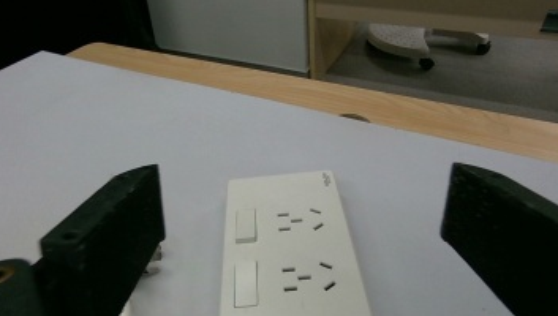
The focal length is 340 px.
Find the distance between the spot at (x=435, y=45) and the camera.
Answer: The depth is 188.5 cm.
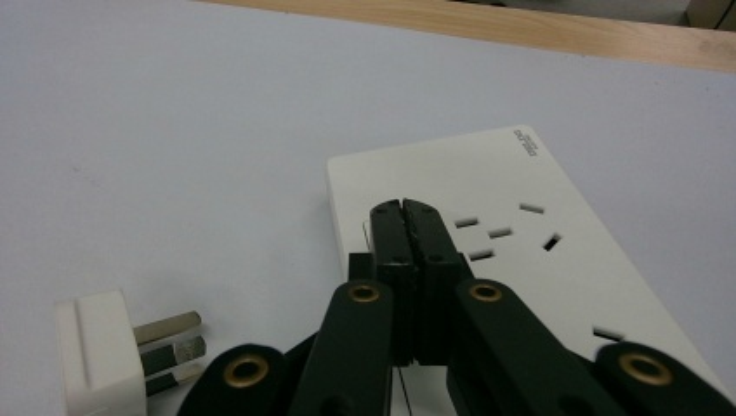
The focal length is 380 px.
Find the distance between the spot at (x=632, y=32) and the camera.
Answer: The depth is 27.9 cm.
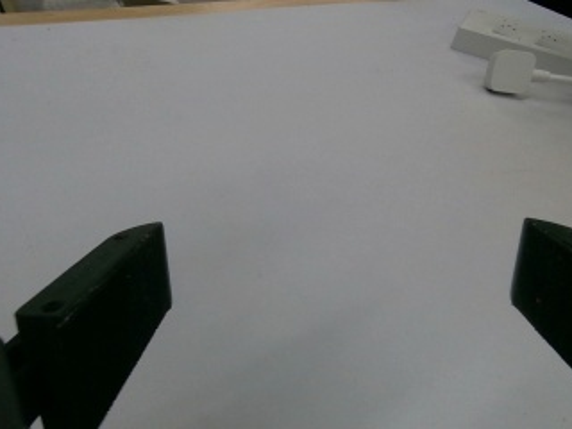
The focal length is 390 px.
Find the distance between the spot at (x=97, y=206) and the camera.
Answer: The depth is 21.1 cm.
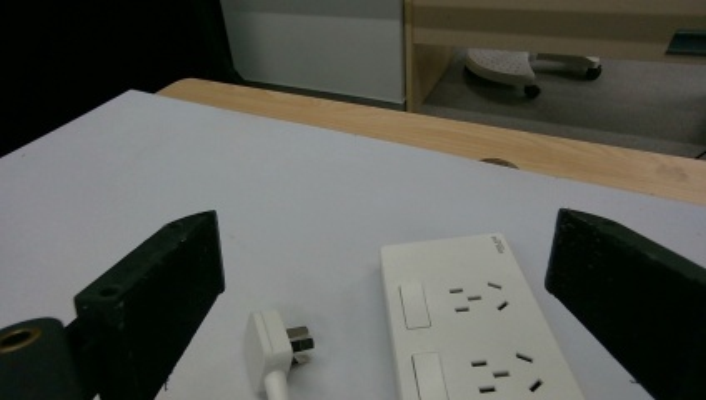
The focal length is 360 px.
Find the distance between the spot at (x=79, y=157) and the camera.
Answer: The depth is 43.0 cm.
